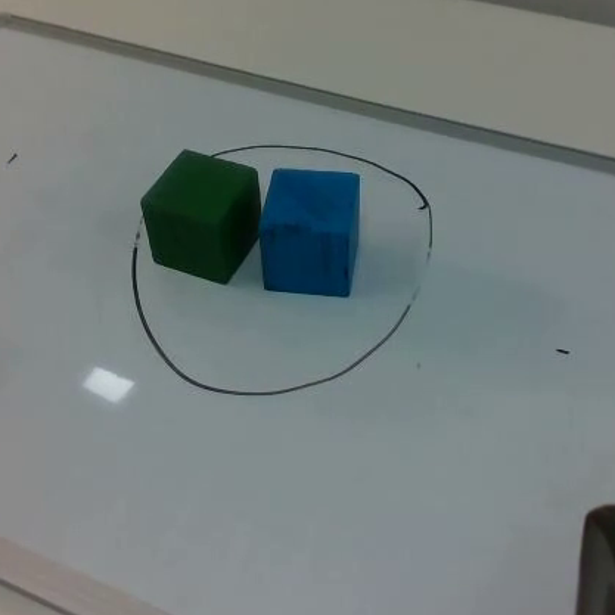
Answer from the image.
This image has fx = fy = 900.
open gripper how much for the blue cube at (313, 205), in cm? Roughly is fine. 5cm
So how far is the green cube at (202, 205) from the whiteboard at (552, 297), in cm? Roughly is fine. 20cm
